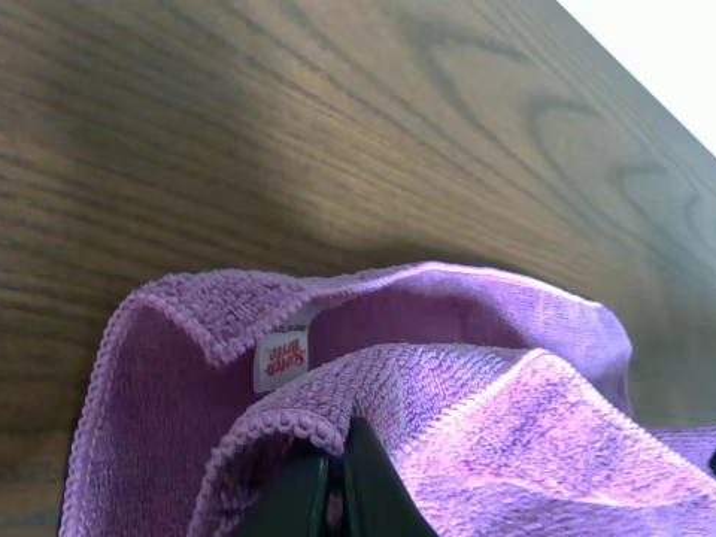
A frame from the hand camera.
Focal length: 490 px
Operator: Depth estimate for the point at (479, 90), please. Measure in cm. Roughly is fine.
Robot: 26 cm.
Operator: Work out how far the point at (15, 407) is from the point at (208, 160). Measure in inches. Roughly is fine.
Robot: 3 in.
